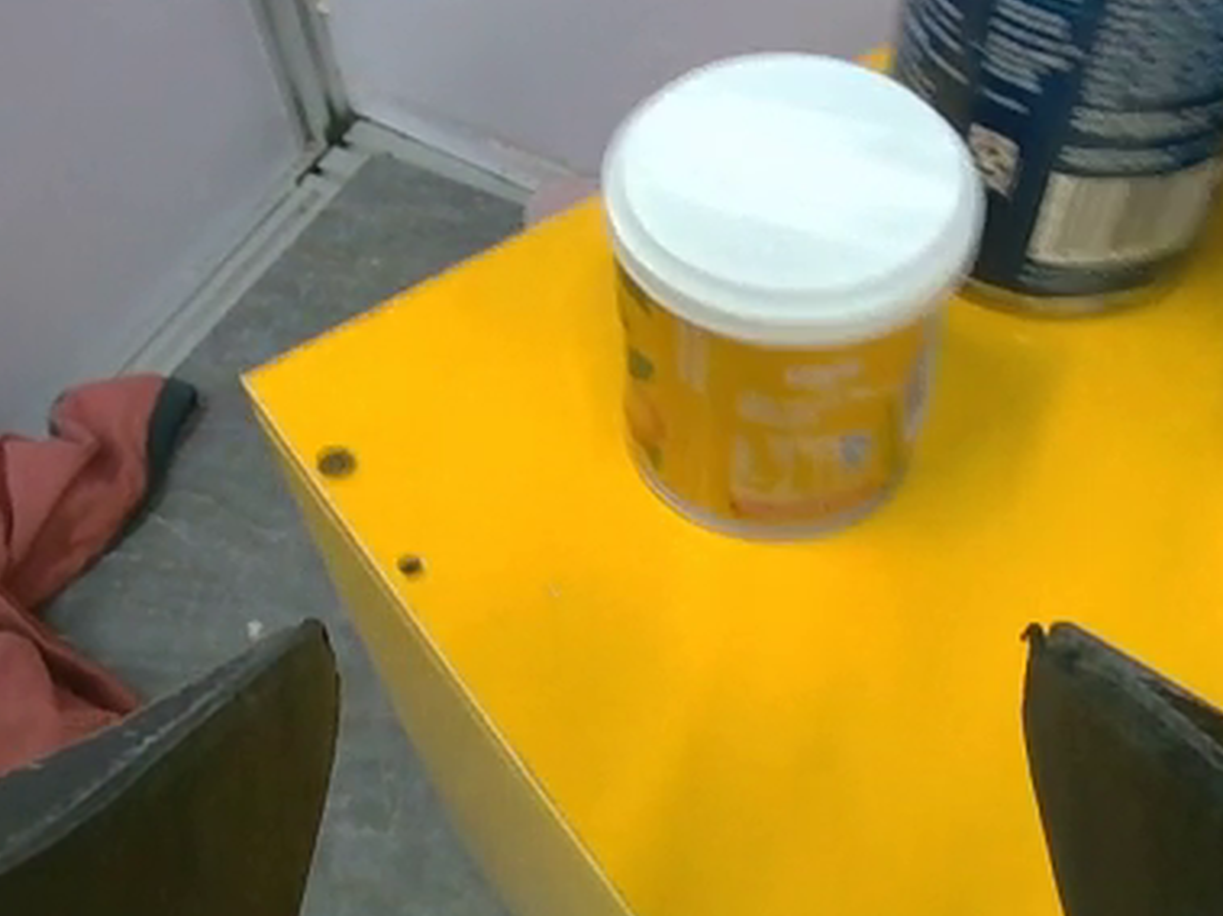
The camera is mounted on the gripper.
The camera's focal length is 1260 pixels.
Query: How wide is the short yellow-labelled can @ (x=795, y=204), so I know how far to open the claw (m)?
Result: Roughly 0.057m
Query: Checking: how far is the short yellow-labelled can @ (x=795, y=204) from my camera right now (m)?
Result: Roughly 0.215m
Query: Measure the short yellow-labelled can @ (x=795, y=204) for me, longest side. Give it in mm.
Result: Roughly 92mm
